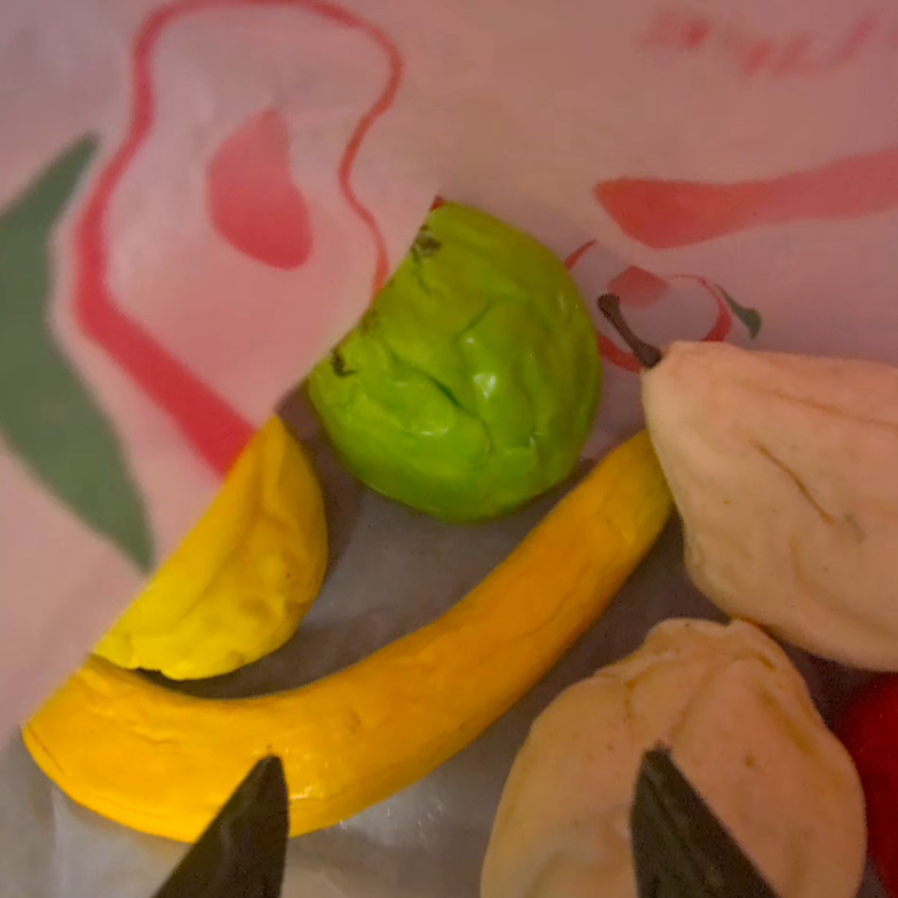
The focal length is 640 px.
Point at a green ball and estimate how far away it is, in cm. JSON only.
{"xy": [454, 394], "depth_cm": 14.1}
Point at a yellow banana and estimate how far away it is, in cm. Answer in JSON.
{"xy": [149, 751], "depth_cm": 14.7}
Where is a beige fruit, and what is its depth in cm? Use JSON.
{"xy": [847, 493], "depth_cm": 13.5}
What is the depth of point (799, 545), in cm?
13.8
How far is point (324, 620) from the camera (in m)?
0.178
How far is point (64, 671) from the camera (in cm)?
15.2
